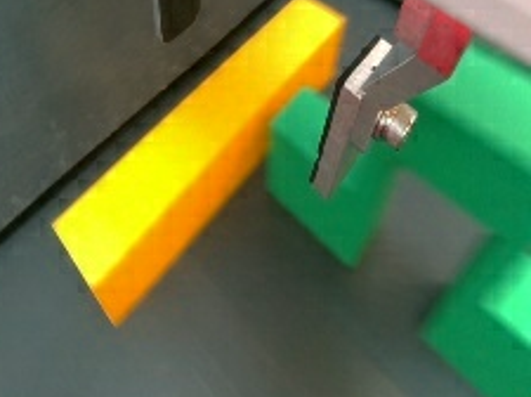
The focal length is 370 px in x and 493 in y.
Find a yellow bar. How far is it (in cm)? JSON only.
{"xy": [123, 235], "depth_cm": 17.6}
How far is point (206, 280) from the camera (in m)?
0.20
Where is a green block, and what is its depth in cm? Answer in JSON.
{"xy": [482, 327], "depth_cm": 14.9}
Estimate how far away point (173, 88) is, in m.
0.28
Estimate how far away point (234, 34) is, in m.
0.30
